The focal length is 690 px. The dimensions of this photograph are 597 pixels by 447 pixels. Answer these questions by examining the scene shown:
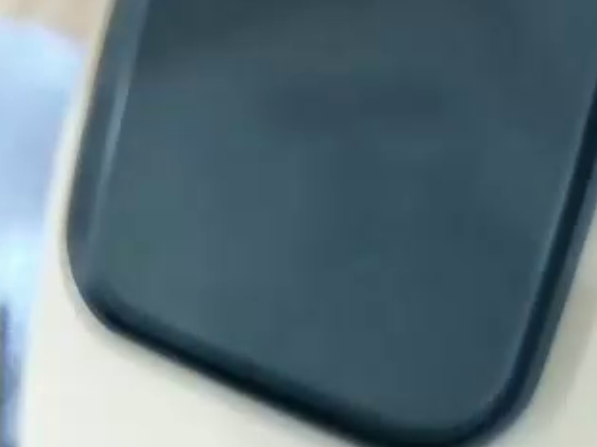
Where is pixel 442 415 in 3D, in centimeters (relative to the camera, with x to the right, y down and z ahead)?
(6.1, 8.2, 28.4)

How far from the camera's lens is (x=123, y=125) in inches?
14.63

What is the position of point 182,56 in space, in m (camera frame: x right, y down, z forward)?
(-0.061, -0.087, 0.351)

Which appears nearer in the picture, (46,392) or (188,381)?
(188,381)

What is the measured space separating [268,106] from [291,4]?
1.95 inches

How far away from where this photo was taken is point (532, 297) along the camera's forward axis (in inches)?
10.42

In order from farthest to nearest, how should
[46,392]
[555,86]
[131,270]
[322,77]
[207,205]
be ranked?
[46,392]
[131,270]
[207,205]
[322,77]
[555,86]

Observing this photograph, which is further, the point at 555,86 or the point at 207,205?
the point at 207,205

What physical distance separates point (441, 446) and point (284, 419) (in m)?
0.083

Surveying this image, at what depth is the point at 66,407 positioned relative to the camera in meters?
0.406

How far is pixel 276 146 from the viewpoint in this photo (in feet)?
1.060

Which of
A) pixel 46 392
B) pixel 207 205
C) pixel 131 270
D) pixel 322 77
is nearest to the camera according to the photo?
pixel 322 77

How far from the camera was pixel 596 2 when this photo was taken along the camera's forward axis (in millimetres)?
251

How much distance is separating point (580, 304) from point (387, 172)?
0.324ft

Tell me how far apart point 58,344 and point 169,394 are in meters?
0.091

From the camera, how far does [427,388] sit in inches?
11.32

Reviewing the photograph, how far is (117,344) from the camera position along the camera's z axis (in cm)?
38.0

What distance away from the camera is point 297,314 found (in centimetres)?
31.8

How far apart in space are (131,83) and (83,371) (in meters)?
0.169

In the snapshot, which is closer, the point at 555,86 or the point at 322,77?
the point at 555,86

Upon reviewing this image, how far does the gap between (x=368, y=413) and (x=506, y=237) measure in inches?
3.97

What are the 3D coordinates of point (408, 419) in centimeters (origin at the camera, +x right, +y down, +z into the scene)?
(4.7, 8.6, 29.2)

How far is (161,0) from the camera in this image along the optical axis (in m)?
0.359
